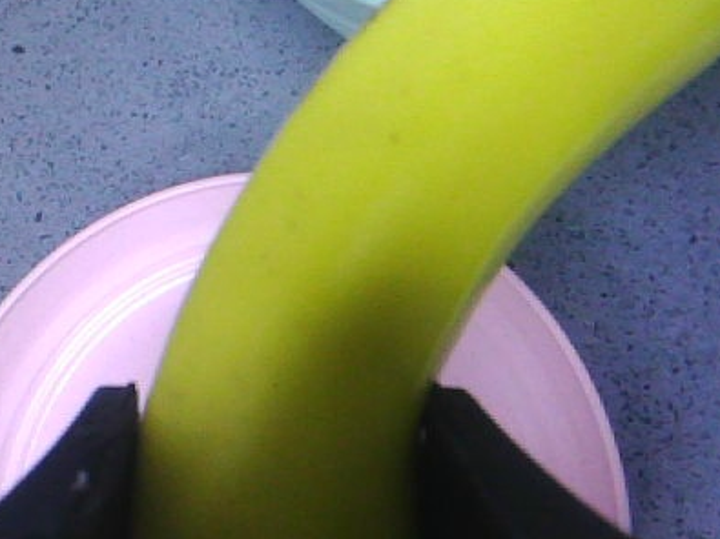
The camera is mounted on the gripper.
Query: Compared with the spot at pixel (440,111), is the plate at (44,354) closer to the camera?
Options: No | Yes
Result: No
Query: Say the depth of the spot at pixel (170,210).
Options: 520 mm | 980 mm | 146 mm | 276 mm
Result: 276 mm
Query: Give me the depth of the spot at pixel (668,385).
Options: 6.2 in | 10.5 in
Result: 10.5 in
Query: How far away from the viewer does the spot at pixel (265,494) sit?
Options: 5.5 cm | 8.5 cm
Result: 8.5 cm
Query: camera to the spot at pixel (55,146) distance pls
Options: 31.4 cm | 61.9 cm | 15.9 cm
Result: 31.4 cm
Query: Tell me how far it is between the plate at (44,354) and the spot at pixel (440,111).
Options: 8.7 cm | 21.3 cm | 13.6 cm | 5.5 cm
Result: 21.3 cm
